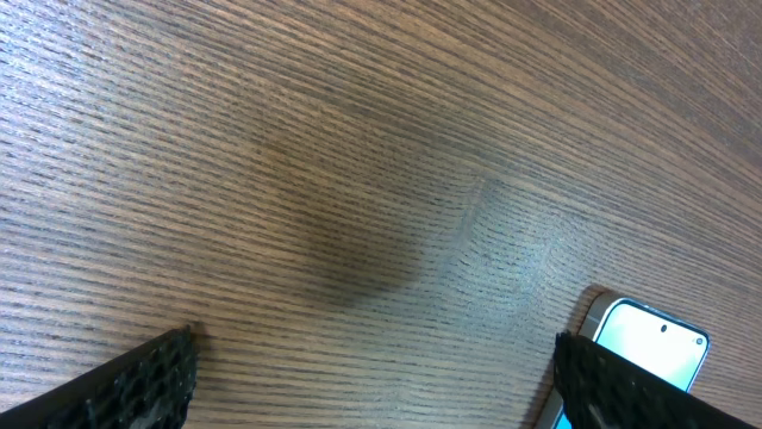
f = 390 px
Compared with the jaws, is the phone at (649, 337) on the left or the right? right
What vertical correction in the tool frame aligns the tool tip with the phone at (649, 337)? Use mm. down 40
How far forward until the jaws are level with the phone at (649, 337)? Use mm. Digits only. 47
